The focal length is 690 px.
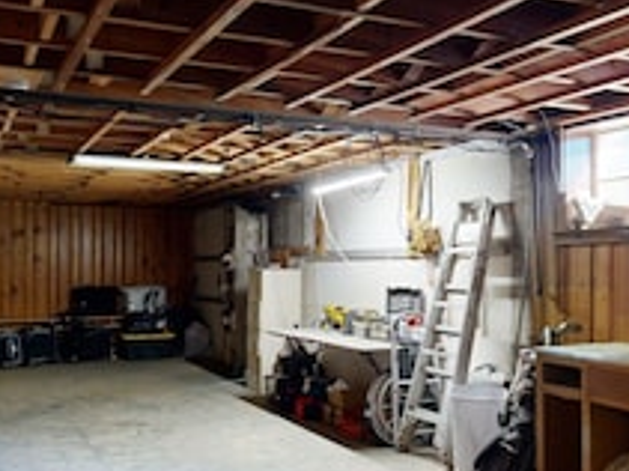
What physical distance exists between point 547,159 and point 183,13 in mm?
2857

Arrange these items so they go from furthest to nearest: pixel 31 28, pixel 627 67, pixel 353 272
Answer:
pixel 353 272 > pixel 627 67 > pixel 31 28

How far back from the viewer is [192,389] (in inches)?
293

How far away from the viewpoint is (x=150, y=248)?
10950 mm

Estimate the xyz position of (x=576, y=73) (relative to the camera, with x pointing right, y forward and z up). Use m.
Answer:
(1.32, 3.74, 0.83)

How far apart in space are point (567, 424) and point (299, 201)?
15.3ft

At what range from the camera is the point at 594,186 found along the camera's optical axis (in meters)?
4.62

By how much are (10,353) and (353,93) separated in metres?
7.08

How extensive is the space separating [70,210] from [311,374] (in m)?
5.71

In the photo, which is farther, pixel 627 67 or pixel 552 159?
pixel 552 159

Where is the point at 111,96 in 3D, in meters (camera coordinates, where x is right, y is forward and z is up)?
(-1.14, 3.72, 0.76)

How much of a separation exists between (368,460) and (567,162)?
2.45 meters

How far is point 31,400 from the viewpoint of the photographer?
674cm

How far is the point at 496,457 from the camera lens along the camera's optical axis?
3.94 metres

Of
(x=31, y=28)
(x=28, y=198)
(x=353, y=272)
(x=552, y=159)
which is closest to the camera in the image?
(x=31, y=28)

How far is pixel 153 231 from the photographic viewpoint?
36.1ft

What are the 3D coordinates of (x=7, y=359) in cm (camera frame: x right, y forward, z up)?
(-430, 904, -172)

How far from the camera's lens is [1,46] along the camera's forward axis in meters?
3.20

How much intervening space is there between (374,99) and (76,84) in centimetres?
170

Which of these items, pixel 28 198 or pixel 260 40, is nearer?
pixel 260 40

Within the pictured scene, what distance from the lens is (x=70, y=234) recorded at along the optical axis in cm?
1028

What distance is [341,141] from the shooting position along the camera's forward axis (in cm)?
541

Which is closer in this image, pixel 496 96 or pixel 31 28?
pixel 31 28
